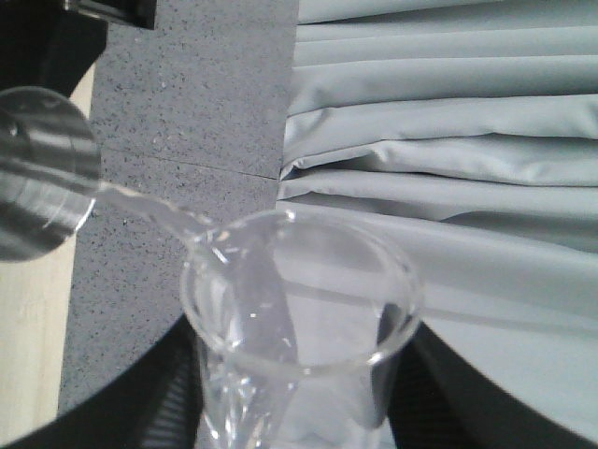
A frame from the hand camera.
- What distance is point (41, 20) from the camera at?
A. 12.9 centimetres
B. 8.1 centimetres
C. 5.1 centimetres
- A. 12.9 centimetres
- what is distance of point (193, 180) to the camera
A. 89.7 centimetres
B. 43.2 centimetres
C. 20.8 centimetres
D. 10.0 centimetres
- B. 43.2 centimetres
- From where this photo was taken, how far away is point (234, 143)?
A. 48.9 centimetres
B. 85.0 centimetres
- A. 48.9 centimetres
